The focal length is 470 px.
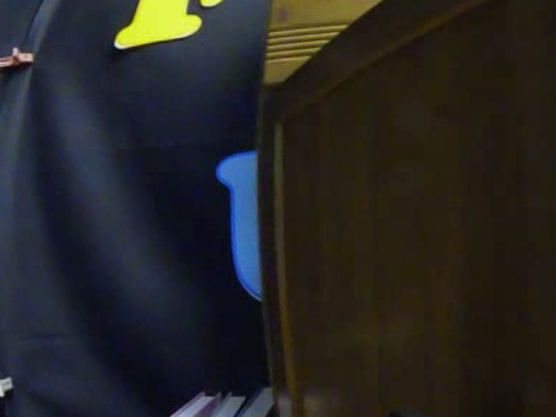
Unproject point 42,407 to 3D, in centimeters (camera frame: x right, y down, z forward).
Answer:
(-17.9, 13.9, 27.3)

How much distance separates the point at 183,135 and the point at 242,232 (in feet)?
0.271

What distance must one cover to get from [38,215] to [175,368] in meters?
0.151

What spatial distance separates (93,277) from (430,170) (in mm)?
258

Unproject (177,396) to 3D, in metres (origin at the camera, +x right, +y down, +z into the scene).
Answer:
(-0.071, 0.129, 0.271)

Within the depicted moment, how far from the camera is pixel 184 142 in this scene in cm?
28.2

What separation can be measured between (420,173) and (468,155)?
1.2 centimetres

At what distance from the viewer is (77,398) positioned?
27.6 centimetres

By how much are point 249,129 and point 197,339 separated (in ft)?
0.474

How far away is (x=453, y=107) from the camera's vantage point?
0.253 feet

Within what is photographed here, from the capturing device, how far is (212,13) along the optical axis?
285mm

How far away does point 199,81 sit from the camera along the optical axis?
28.2 centimetres

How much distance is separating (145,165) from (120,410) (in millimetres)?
177

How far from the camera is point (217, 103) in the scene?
0.279m

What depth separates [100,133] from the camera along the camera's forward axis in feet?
0.965

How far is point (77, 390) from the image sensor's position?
0.910 ft

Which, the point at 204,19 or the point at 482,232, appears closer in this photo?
the point at 482,232

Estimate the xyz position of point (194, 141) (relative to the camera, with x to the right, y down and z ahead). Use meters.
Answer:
(-0.052, -0.047, 0.281)

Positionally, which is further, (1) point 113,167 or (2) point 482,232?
(1) point 113,167

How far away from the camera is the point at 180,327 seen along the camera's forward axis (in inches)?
10.82
